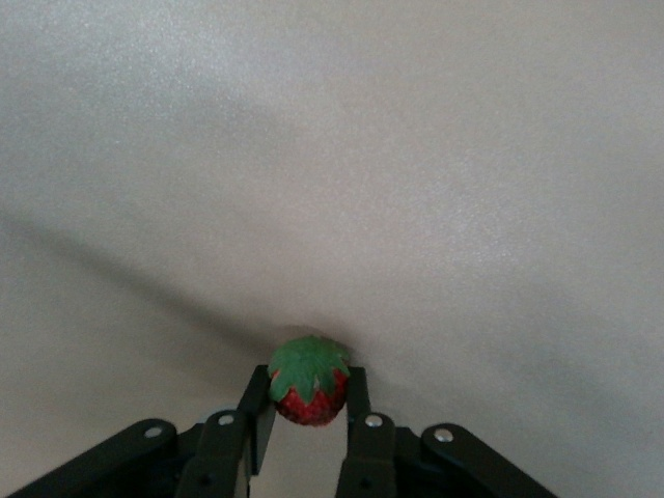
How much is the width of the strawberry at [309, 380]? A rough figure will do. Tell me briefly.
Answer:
To grasp the strawberry at [309, 380], the gripper must open about 3 cm.
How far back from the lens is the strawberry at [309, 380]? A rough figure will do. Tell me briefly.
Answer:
The camera is separated from the strawberry at [309, 380] by 14 cm.
